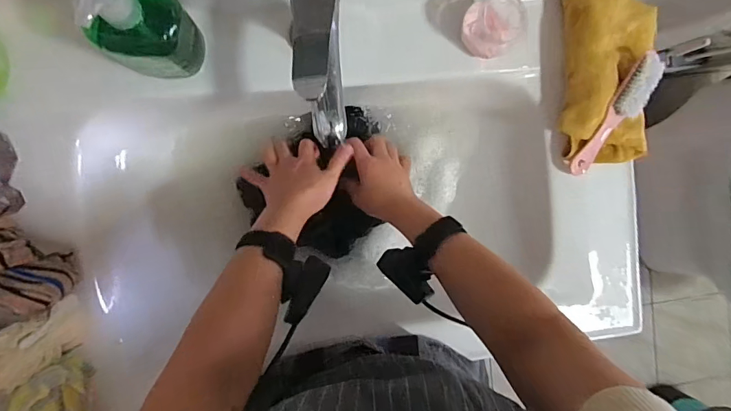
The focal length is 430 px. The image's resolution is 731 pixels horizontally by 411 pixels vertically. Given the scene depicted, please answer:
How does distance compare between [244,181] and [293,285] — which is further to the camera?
[244,181]

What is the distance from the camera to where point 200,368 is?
33.3 cm

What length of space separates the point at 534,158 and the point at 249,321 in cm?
40.8

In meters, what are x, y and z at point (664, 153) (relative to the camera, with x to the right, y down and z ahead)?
(0.848, -0.149, 1.220)

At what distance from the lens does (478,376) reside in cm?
53.3

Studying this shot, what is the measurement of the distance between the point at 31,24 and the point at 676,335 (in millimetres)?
1858

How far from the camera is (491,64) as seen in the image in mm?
552

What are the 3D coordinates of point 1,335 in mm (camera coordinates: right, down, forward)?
(-357, 128, 423)

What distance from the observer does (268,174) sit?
1.797ft

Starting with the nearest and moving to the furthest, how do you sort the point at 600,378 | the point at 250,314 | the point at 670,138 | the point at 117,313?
the point at 600,378 < the point at 250,314 < the point at 117,313 < the point at 670,138

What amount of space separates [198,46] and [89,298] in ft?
1.008

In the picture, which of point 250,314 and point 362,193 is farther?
point 362,193

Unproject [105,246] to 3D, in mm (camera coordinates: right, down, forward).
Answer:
(-307, 48, 510)

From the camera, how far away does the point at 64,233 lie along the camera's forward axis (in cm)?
48.1

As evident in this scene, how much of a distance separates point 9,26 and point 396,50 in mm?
424

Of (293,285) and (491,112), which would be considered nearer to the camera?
(293,285)

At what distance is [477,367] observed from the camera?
53.6cm

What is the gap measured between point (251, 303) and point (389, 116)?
0.338 meters

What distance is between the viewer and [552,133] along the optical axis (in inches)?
21.39

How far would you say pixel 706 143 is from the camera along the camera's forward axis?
1.096m

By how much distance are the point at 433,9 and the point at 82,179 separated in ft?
1.491

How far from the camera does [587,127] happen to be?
0.524 metres

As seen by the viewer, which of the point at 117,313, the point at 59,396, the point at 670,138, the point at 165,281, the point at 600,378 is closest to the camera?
the point at 600,378
